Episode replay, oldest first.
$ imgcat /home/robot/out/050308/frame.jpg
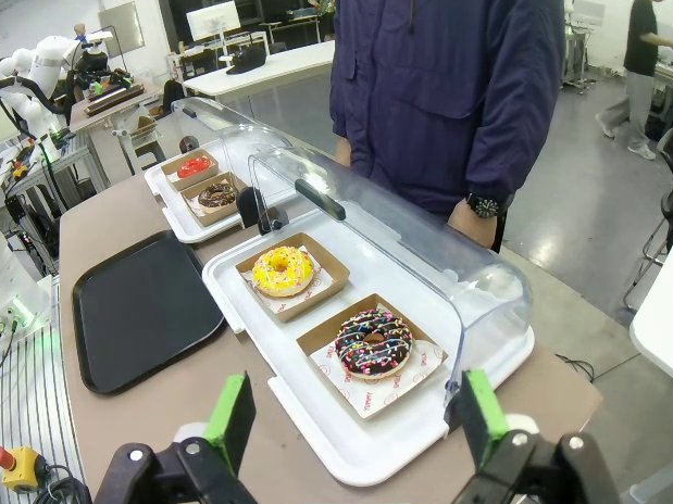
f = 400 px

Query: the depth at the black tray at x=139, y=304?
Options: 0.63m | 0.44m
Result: 0.63m
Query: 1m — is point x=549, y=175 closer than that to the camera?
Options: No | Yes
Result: No
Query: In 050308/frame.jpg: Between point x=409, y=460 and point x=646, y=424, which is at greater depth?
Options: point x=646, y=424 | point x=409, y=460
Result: point x=646, y=424
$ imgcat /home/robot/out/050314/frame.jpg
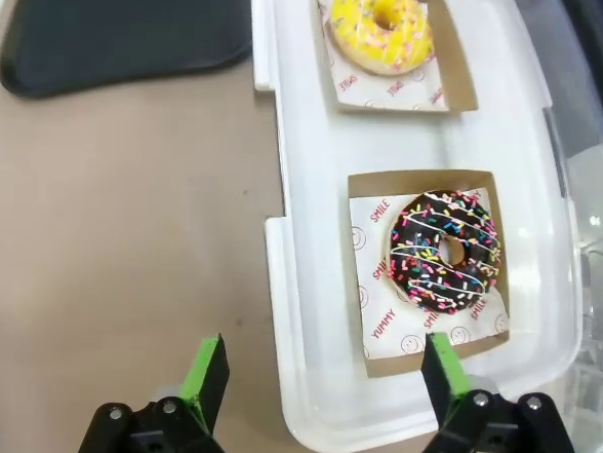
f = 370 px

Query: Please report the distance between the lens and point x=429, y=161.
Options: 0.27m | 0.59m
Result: 0.27m
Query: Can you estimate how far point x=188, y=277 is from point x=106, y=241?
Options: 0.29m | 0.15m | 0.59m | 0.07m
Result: 0.07m
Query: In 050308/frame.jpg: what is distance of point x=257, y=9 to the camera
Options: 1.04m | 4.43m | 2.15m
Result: 4.43m
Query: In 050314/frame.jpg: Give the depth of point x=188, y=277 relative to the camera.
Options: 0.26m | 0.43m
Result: 0.26m
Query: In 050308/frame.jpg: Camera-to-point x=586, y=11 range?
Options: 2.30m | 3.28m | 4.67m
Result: 3.28m
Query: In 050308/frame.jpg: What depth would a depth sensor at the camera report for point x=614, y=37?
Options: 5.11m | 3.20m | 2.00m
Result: 3.20m
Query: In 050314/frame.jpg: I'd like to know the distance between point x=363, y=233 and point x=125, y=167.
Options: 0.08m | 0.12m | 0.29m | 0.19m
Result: 0.19m
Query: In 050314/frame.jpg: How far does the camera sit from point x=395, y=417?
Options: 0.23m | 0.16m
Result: 0.23m
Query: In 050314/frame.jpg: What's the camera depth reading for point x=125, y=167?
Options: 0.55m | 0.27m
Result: 0.27m
